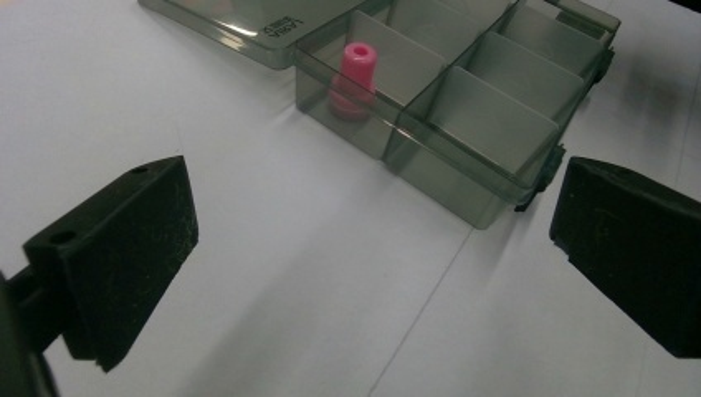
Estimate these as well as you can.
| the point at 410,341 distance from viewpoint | 15 centimeters. |
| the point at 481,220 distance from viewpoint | 18 centimeters. |
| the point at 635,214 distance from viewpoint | 7 centimeters. |
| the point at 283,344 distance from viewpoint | 14 centimeters. |
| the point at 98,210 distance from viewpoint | 6 centimeters. |
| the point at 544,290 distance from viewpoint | 17 centimeters. |
